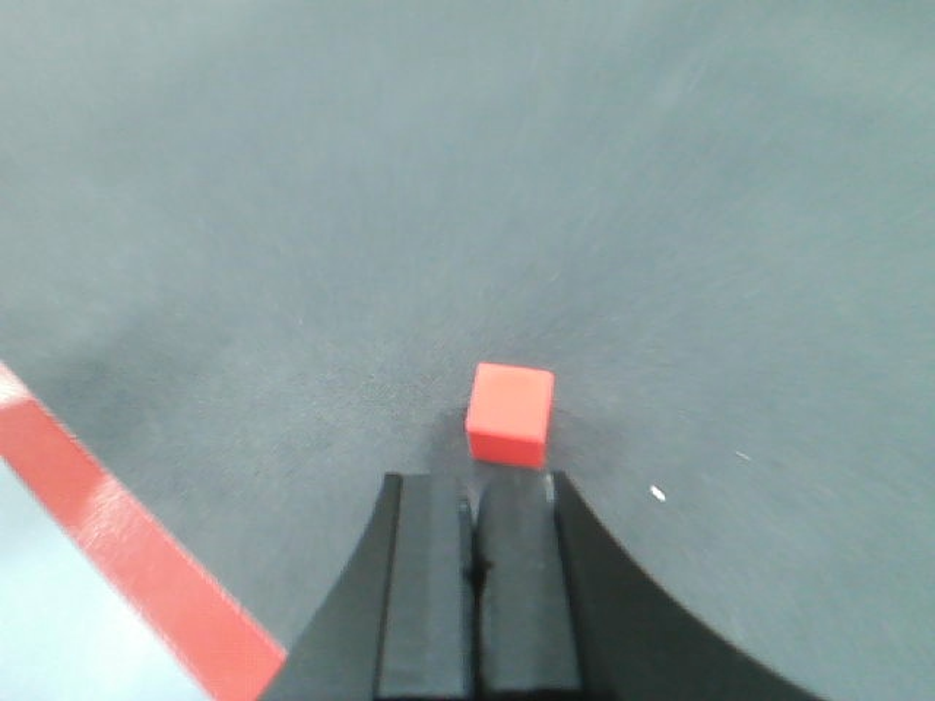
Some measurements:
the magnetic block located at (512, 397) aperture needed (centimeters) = 3.6
